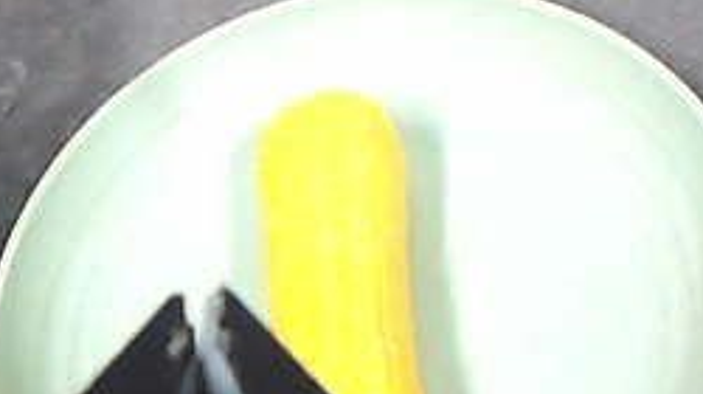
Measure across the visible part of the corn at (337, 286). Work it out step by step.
True span ≈ 3.7 cm
Edge pixels: (266, 292), (411, 280)
Span in pixels = sqrt((411 - 266)^2 + (292 - 280)^2) = 145 px
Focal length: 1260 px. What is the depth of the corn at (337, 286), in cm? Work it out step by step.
Depth = focal length * true span / span in pixels = 1260 * 3.7 / 145 = 32.2 cm
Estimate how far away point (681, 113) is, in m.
0.323
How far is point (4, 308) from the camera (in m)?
0.350
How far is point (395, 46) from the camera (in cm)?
37.9
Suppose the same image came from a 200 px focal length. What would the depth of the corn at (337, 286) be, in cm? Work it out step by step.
Depth = focal length * true span / span in pixels = 200 * 3.7 / 145 = 5.1 cm
